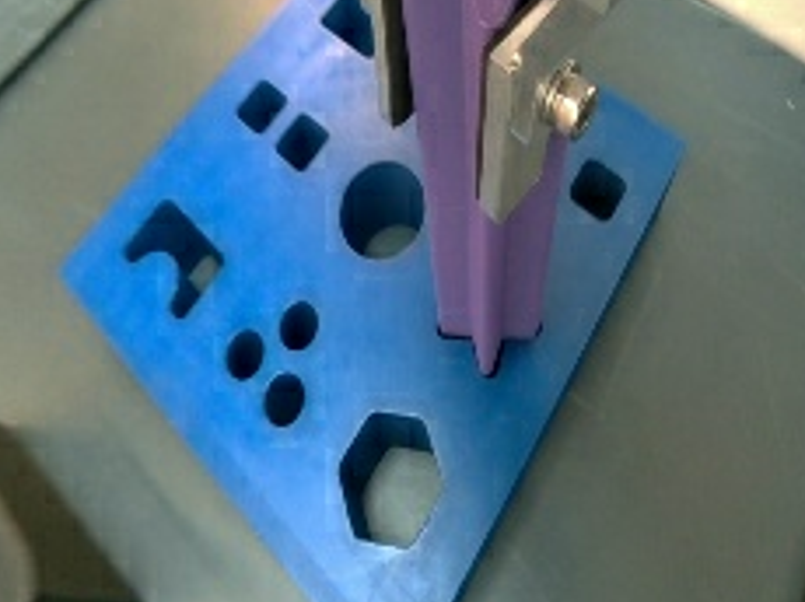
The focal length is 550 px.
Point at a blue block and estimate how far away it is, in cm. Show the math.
Location: (246, 215)
Opposite edges: (132, 185), (546, 419)
Size in the image = sqrt((546 - 132)^2 + (419 - 185)^2) = 476 px
Real size ≈ 23.1 cm
Distance = focal length * real size / size in the image = 550 * 23.1 / 476 = 26.7 cm
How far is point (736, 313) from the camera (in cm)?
28.8
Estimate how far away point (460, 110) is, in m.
0.145
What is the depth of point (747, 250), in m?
0.300
